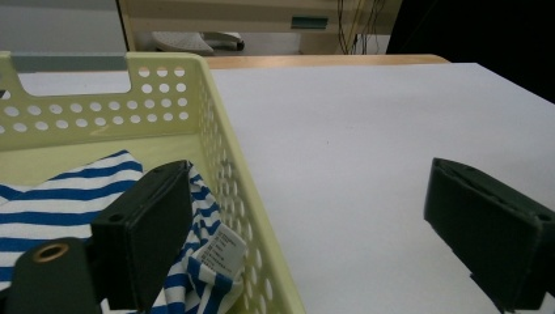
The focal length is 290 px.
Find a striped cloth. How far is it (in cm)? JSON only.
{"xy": [49, 211], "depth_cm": 18.1}
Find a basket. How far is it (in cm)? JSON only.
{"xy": [162, 121], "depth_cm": 28.3}
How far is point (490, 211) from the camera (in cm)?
6.8
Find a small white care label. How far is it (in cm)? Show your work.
Location: (224, 249)
Opposite edges: (212, 268), (238, 236)
Apparent size = sqrt((238 - 212)^2 + (268 - 236)^2) = 41 px
Physical size ≈ 2.3 cm
Distance = focal length * physical size / apparent size = 290 * 2.3 / 41 = 16.3 cm
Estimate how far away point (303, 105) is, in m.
0.38
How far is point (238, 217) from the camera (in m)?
0.16
